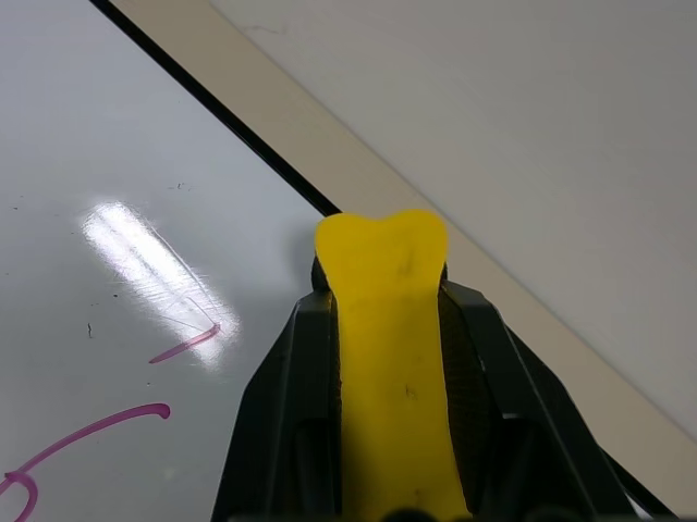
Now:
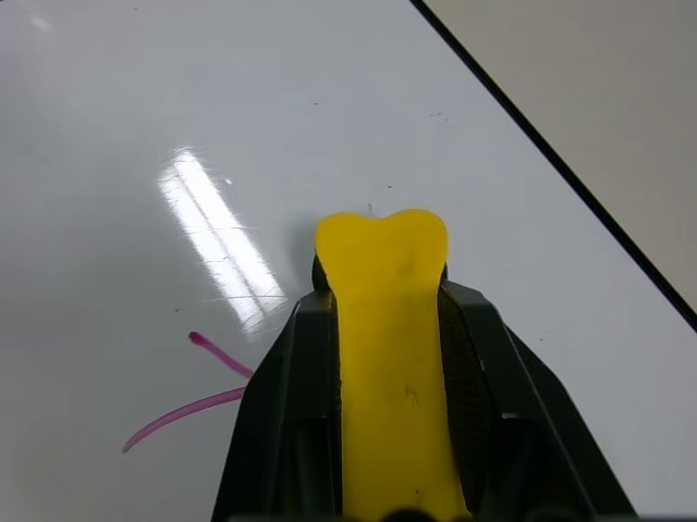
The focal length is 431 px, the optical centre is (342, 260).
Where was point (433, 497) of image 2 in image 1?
moved
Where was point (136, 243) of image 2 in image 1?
out of view
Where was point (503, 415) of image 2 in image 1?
on the gripper
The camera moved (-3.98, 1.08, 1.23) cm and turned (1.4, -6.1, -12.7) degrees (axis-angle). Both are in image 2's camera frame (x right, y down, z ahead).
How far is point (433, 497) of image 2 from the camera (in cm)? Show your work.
In image 1: it moved, so can't triangulate
Estimated depth: about 7.6 cm
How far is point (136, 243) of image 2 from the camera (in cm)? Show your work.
In image 1: out of view, so can't triangulate
Estimated depth: about 11.2 cm
